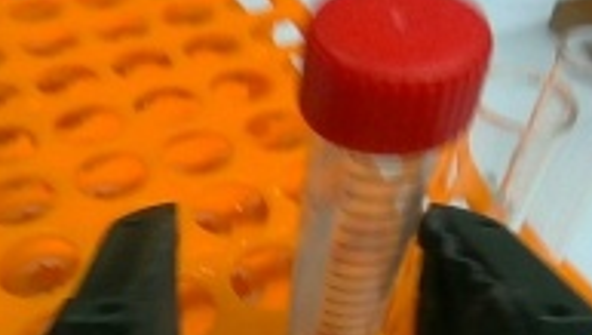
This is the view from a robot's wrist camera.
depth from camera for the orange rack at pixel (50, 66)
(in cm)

~19.7 cm.

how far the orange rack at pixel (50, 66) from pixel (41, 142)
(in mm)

~36 mm.

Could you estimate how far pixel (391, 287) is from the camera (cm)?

~8.8 cm.

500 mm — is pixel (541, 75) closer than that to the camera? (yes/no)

Yes.

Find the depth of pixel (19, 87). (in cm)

~18.8 cm.

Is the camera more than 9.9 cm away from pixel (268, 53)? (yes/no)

Yes.

